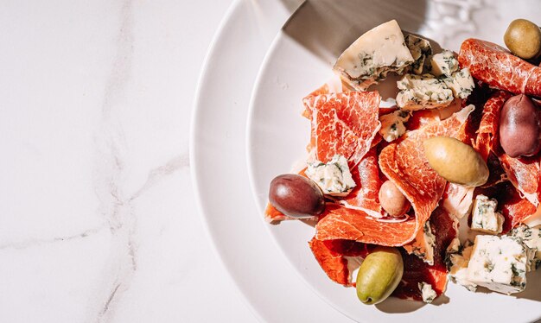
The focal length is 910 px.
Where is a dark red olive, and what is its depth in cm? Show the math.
Location: (519, 127)
Edges: (518, 94), (520, 155)
Span in the image = sqrt((520 - 518)^2 + (155 - 94)^2) = 61 px
True span ≈ 2.5 cm
Depth = focal length * true span / span in the image = 910 * 2.5 / 61 = 37.3 cm
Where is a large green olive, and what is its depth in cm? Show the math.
Location: (455, 161)
Edges: (423, 142), (487, 179)
Span in the image = sqrt((487 - 423)^2 + (179 - 142)^2) = 74 px
True span ≈ 3.0 cm
Depth = focal length * true span / span in the image = 910 * 3.0 / 74 = 36.9 cm
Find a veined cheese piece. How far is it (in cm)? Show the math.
Location: (374, 56)
Edges: (341, 78), (403, 37)
Span in the image = sqrt((403 - 341)^2 + (78 - 37)^2) = 74 px
True span ≈ 3.1 cm
Depth = focal length * true span / span in the image = 910 * 3.1 / 74 = 38.1 cm
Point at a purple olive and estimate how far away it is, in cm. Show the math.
Location: (296, 196)
Edges: (270, 186), (324, 206)
Span in the image = sqrt((324 - 270)^2 + (206 - 186)^2) = 58 px
True span ≈ 2.4 cm
Depth = focal length * true span / span in the image = 910 * 2.4 / 58 = 37.7 cm
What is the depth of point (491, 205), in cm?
38.1
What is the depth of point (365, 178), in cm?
38.9
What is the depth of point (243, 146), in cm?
39.6
